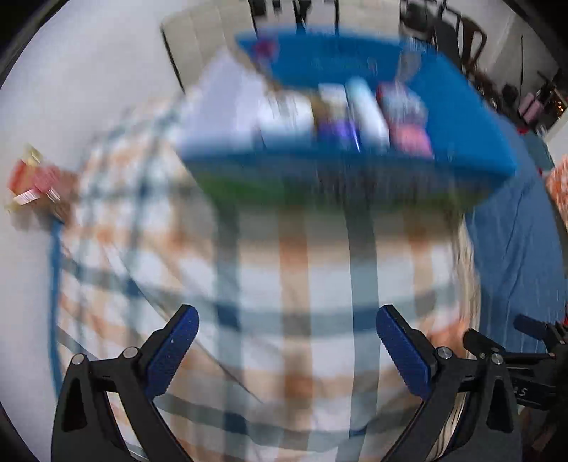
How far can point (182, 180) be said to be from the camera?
25.0 centimetres

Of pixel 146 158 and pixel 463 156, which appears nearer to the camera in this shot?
pixel 463 156

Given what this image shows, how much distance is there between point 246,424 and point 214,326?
116 millimetres

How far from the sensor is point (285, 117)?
226mm

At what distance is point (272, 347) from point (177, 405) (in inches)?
5.57

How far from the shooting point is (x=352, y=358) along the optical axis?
0.604ft

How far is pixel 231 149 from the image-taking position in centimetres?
15.6

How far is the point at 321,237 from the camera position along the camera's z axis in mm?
223

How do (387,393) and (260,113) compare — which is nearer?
(387,393)

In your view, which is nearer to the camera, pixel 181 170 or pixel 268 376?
pixel 268 376

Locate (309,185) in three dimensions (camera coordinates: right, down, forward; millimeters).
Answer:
(23, -51, 203)

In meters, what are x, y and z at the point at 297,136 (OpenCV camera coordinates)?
(0.015, -0.121, 0.239)

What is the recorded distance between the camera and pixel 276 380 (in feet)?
0.597

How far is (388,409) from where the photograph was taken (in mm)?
159

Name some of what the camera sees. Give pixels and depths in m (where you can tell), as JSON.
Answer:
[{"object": "blue box", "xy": [472, 141]}, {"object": "checked cloth", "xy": [319, 284], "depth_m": 0.209}]

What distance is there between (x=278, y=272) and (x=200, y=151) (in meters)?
0.133

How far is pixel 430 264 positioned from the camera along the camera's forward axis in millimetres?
205

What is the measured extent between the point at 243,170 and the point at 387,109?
0.228 m
